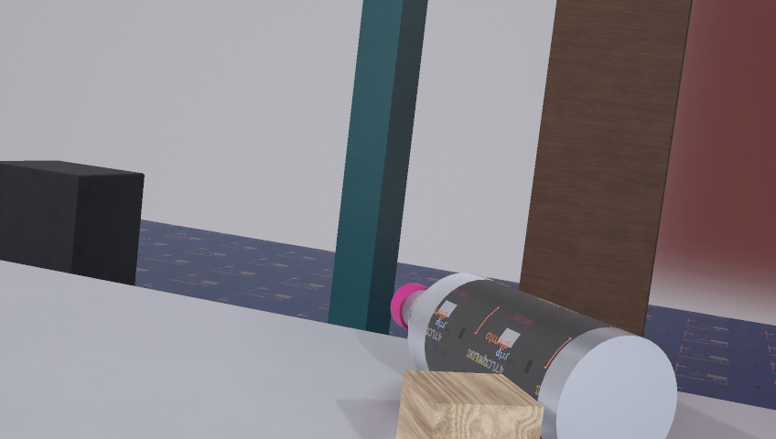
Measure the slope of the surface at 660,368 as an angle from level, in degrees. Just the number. 90
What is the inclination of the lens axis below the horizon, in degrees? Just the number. 6
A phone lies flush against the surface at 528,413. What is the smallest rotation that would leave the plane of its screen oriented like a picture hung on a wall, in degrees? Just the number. 0
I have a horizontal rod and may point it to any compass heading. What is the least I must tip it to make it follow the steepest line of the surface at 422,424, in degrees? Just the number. 90
